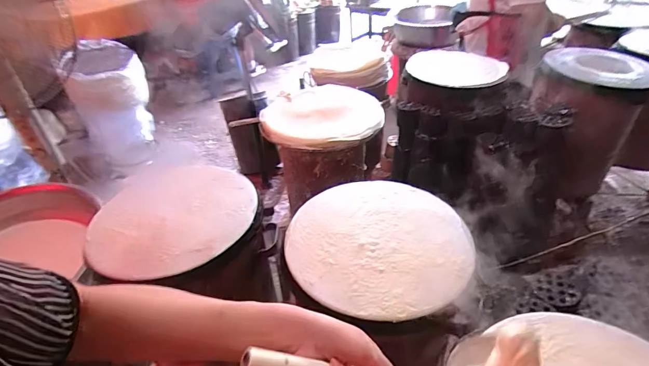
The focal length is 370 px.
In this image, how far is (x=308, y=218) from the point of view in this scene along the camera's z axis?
0.821 meters

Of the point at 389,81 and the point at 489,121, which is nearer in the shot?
the point at 489,121

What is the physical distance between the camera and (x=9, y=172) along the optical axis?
188.5 cm

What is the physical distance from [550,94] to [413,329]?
1336 mm

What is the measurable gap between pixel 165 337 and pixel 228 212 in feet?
1.617

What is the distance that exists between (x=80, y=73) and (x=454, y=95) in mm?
1970

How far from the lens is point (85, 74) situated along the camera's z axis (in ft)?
6.661

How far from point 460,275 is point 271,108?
845 mm

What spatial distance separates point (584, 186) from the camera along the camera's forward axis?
152.7 centimetres

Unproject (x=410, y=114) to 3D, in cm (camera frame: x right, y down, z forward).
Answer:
(35.6, -28.3, 152.3)

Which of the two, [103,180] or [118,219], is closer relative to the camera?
[118,219]

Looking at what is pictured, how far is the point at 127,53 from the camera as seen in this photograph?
90.23 inches

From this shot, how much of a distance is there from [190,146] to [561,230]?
2.360 meters

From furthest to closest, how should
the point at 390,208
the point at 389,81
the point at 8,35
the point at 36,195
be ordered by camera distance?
the point at 389,81
the point at 36,195
the point at 8,35
the point at 390,208

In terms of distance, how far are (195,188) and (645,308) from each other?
1692mm

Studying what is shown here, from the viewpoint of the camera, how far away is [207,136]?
9.065 ft

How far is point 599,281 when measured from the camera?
856 millimetres

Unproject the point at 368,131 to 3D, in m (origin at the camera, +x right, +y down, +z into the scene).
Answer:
(0.128, -0.149, 1.072)

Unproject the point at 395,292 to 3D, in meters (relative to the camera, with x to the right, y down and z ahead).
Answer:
(0.127, 0.194, 0.652)

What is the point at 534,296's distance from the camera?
2.851 ft

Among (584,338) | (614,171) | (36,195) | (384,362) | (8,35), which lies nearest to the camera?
(384,362)

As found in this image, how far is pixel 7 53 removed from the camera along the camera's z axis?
1.073 m
